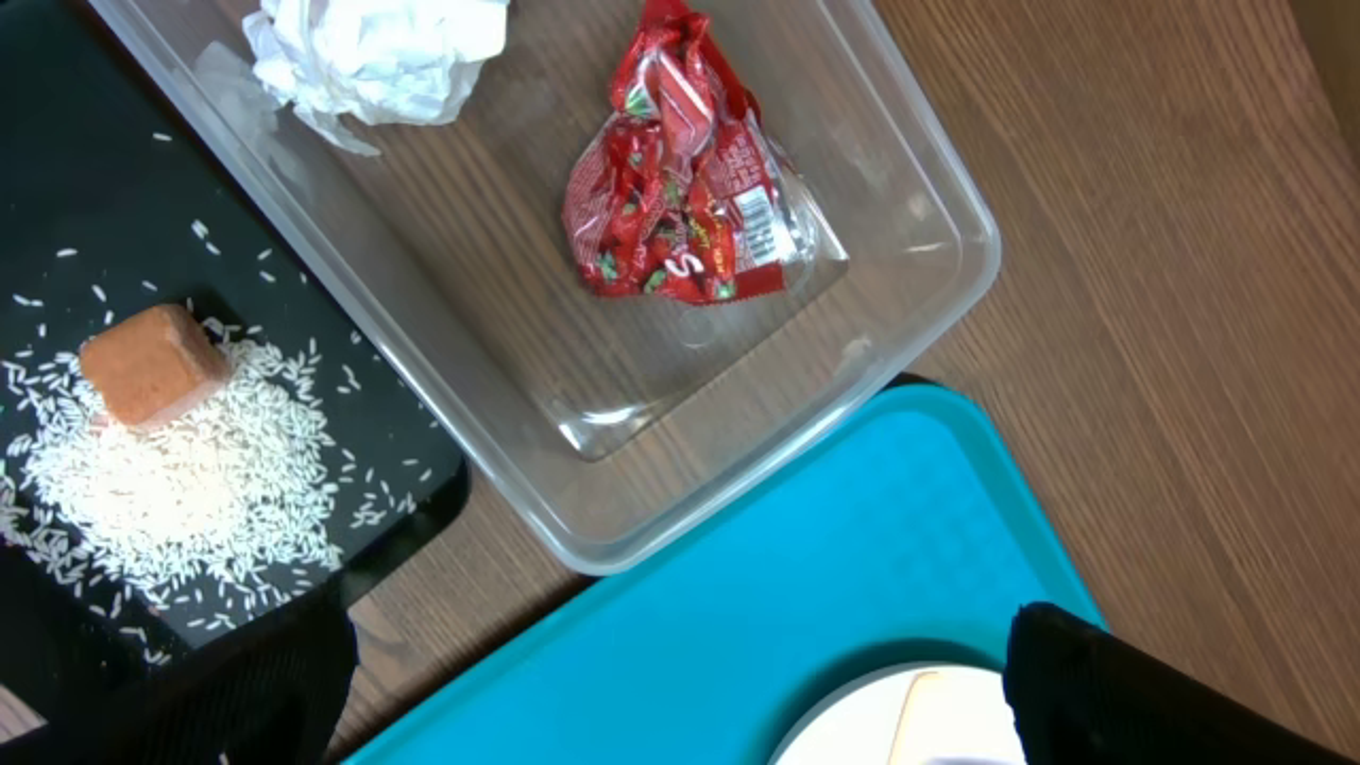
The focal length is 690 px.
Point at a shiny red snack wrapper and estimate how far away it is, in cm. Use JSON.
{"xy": [672, 213], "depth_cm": 28.7}
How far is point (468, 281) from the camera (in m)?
0.302
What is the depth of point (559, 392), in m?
0.315
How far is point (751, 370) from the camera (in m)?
0.328
